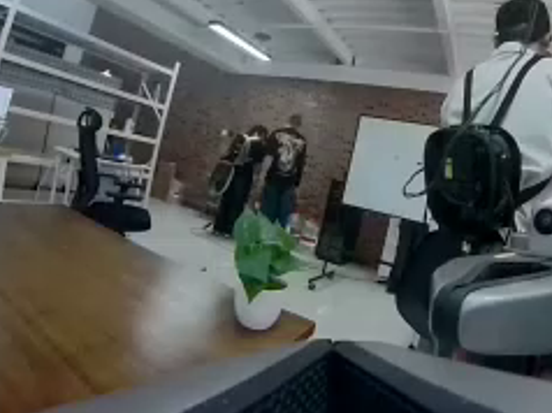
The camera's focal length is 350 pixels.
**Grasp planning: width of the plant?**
102 mm

